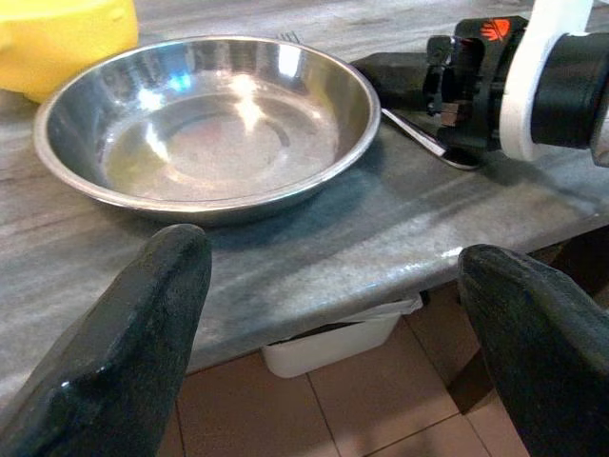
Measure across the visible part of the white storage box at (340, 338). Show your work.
True size ≈ 28.4 cm
Endpoints: (267, 365), (399, 318)
Apparent size = √((399 − 267)² + (365 − 318)²) = 140 px
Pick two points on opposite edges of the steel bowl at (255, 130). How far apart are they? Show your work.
True size ≈ 15.1 cm
Endpoints: (34, 130), (376, 130)
Apparent size = 376 − 34 = 342 px
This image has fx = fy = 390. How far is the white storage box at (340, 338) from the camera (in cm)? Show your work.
Distance from the camera = focal length × true size ÷ apparent size = 390 × 28.4 ÷ 140 = 79.1 cm
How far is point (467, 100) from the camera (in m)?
0.184
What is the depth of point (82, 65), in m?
0.212
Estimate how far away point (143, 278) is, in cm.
7.0
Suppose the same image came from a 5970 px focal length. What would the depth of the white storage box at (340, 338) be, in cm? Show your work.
Distance from the camera = focal length × true size ÷ apparent size = 5970 × 28.4 ÷ 140 = 1211.1 cm
